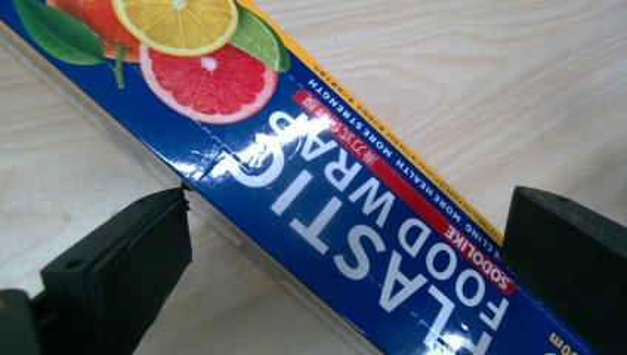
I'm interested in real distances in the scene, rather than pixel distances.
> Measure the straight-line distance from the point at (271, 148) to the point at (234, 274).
6 cm
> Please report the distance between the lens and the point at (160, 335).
11 cm
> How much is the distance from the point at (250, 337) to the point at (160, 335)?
3 cm
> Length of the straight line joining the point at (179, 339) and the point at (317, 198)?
7 cm
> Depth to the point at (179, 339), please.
11 cm
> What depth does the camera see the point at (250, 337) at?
12 cm
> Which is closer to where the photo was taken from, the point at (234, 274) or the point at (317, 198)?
The point at (317, 198)
